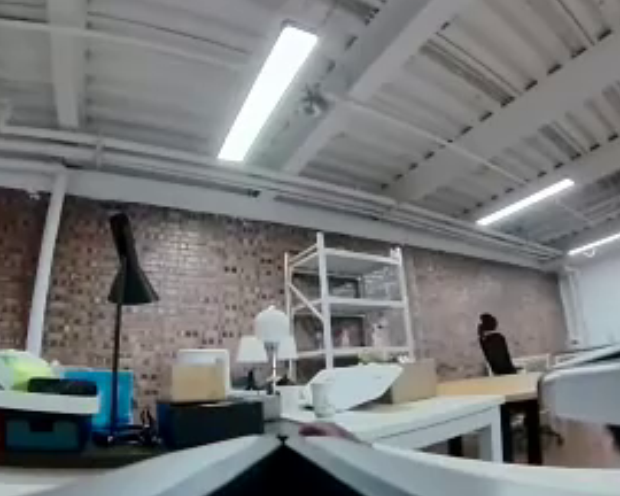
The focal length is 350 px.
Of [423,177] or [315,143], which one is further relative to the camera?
[423,177]

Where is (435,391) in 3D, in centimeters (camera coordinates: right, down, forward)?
(46.1, 51.3, 118.1)

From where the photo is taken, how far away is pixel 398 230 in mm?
4368

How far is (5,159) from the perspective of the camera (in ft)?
7.295

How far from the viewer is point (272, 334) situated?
121.7 cm

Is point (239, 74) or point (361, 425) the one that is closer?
point (361, 425)

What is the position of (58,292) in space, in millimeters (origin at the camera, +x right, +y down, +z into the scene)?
(-1929, 332, 2265)

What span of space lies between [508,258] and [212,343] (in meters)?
4.974

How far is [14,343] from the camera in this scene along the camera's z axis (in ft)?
6.491

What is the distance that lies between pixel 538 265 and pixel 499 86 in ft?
14.232

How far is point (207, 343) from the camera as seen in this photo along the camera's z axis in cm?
274.1

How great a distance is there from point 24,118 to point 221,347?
263.3cm

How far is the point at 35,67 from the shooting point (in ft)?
6.329

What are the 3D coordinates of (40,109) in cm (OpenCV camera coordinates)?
(-218.6, -119.0, 228.8)

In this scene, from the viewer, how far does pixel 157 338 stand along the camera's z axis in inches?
100.04

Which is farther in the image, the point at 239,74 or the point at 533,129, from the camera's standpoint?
the point at 533,129

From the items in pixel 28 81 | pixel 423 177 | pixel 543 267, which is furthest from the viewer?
pixel 543 267

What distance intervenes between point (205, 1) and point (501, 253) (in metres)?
5.473

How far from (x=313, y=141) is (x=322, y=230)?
1.235 meters

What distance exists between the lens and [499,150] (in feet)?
9.988

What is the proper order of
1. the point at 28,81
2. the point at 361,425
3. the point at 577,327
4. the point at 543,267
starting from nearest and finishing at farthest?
the point at 361,425, the point at 28,81, the point at 577,327, the point at 543,267

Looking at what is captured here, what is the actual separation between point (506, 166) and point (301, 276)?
2699 mm

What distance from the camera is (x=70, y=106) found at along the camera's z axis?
2.051 m
